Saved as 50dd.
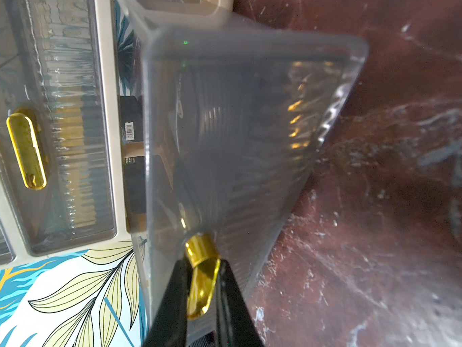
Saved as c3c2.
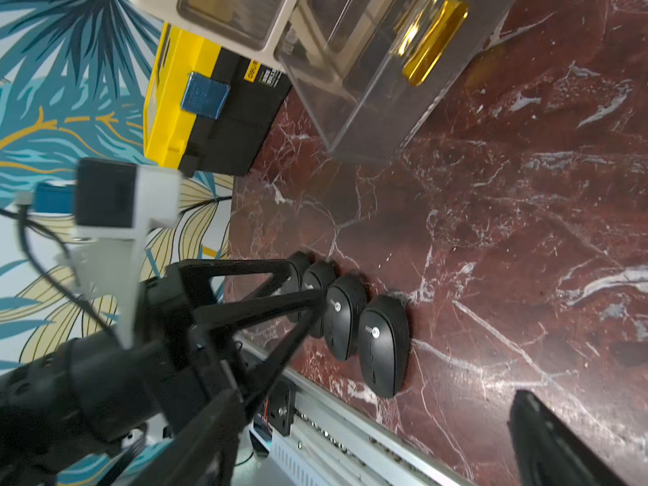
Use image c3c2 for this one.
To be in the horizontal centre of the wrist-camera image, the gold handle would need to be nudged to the left.
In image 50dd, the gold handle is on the left.
